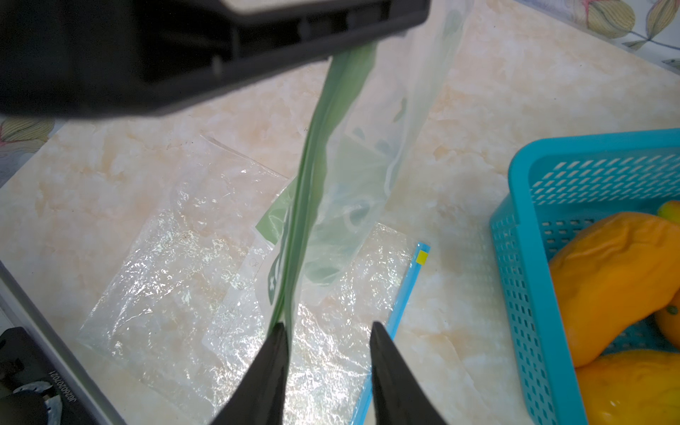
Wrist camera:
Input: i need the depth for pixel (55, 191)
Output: 0.328 m
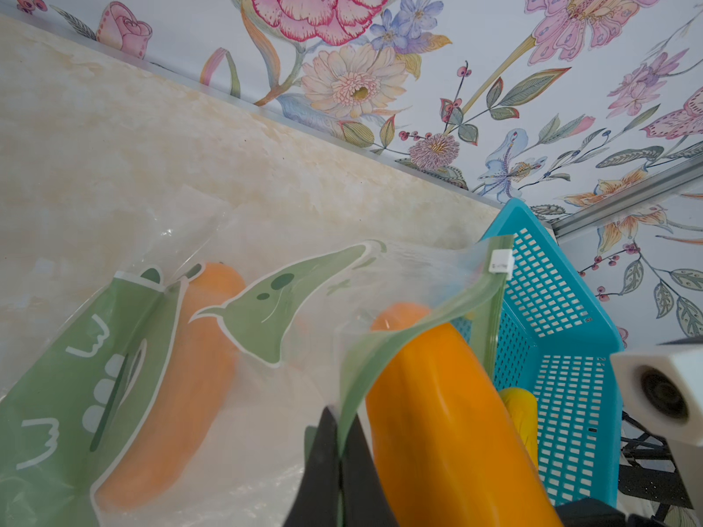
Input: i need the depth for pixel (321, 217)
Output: 0.376 m
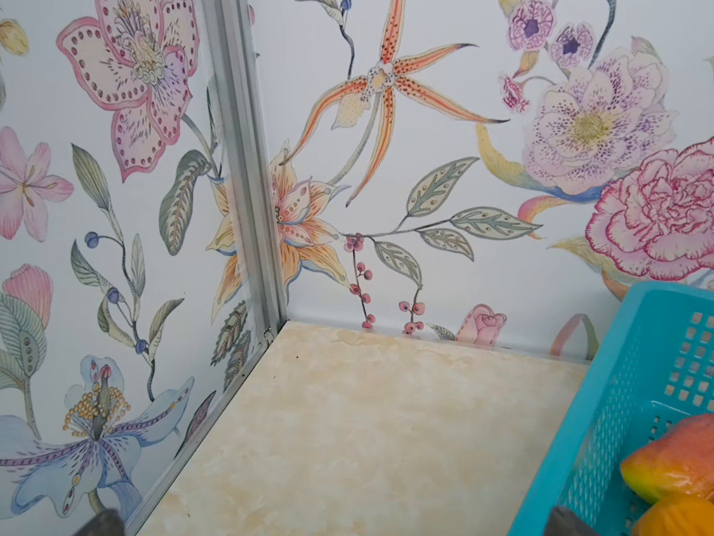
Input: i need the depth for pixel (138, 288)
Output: 0.377 m
